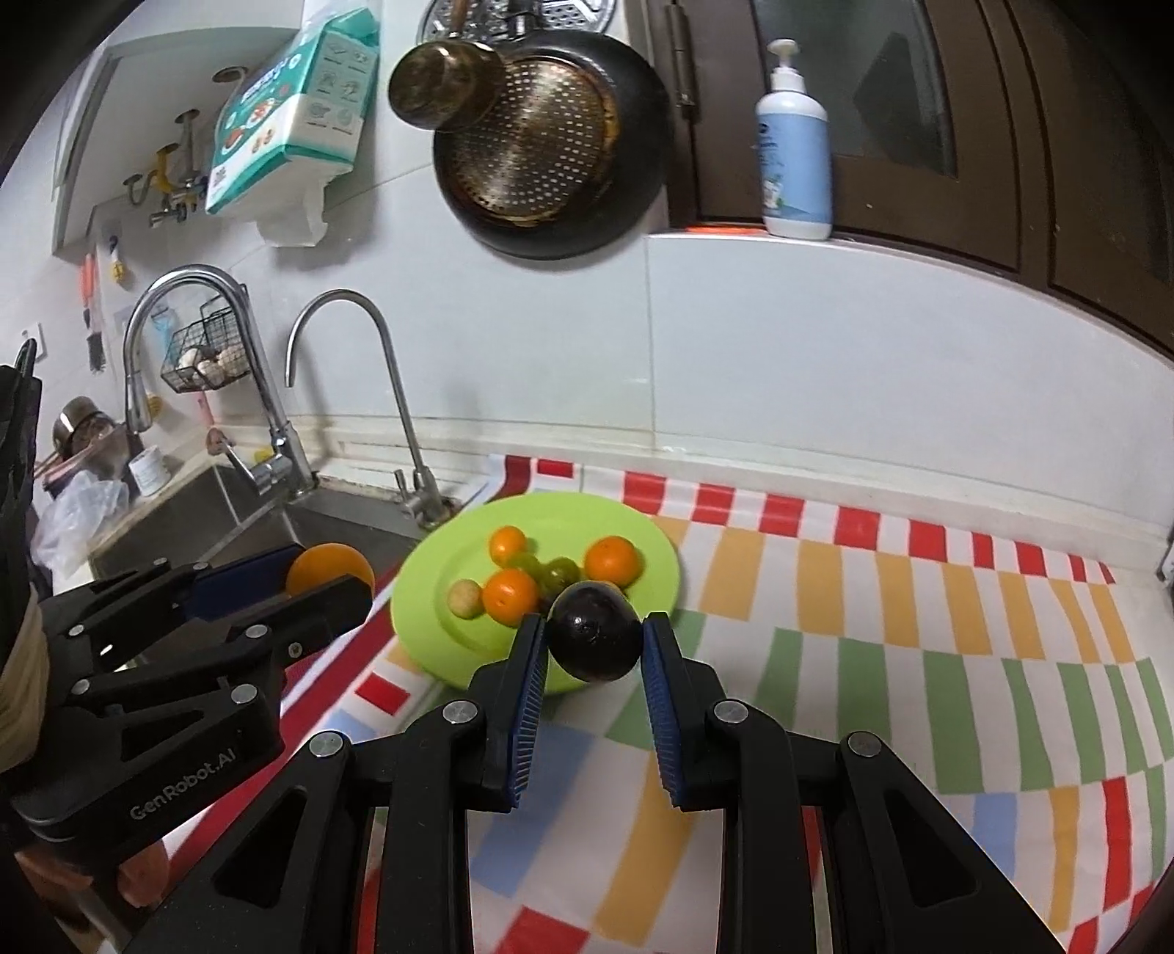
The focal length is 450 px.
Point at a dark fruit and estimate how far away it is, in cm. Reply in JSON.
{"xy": [593, 627], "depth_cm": 11.0}
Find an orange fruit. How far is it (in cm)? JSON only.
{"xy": [511, 591], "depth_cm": 29.2}
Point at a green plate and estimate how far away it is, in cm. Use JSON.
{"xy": [560, 525], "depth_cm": 39.9}
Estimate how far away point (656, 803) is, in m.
0.198
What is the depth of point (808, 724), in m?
0.224
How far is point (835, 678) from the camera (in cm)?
24.8
